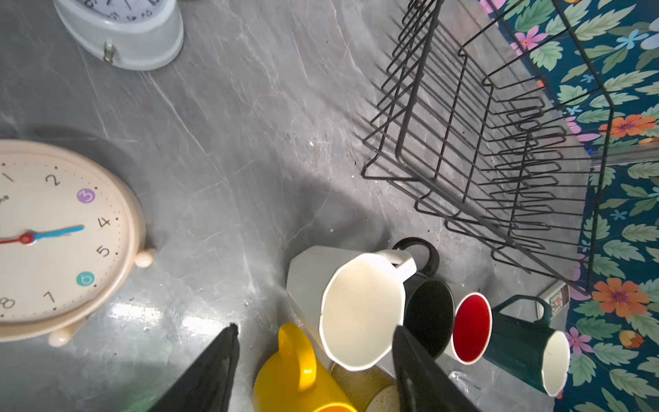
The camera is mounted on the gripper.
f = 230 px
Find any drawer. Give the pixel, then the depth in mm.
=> Not found.
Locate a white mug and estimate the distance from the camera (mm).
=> <359, 310>, 224 millimeters
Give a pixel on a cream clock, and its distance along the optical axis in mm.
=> <60, 235>, 165 millimeters
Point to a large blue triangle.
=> Not in the image.
